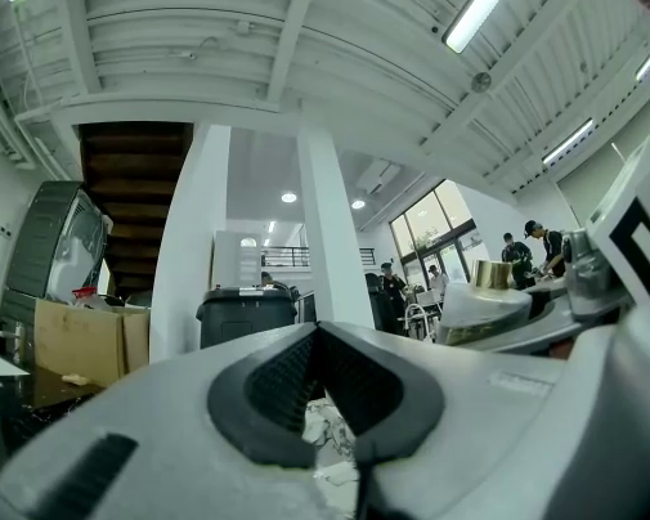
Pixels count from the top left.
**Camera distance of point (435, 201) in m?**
6.00

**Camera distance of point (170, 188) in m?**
1.53

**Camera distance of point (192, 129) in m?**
1.26

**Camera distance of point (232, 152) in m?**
4.37

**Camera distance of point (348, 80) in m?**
1.22

